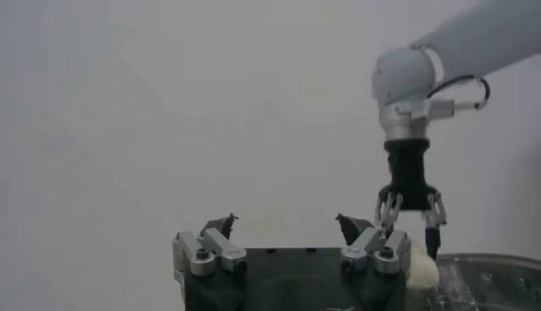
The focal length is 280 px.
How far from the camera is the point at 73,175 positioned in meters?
0.647

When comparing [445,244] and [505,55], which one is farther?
[445,244]

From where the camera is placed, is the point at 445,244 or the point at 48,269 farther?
the point at 445,244

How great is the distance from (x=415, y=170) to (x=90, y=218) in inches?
27.11

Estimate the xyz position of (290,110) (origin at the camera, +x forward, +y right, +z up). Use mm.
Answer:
(729, 48, 121)

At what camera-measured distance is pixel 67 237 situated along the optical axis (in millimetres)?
635

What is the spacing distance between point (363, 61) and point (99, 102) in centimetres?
68.5

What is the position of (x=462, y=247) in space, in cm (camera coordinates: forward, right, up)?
(73.2, 50.7, -24.0)

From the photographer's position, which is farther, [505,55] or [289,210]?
[289,210]

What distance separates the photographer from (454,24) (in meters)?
0.384

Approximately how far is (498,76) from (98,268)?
4.042 feet

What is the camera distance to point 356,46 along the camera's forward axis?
0.754m

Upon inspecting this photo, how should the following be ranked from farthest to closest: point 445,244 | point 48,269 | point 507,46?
1. point 445,244
2. point 48,269
3. point 507,46

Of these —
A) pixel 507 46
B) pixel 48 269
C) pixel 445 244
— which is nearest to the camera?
pixel 507 46

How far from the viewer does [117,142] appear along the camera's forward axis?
0.665 m

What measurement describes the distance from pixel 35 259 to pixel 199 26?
0.665m

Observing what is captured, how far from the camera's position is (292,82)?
2.401 feet

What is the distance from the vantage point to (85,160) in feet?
2.142

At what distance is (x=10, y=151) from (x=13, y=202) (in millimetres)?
116

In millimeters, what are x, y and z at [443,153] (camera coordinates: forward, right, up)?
(780, 484, 9)

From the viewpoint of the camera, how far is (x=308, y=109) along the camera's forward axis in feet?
2.413

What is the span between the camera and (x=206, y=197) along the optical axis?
68.1cm

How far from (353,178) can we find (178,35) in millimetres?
575
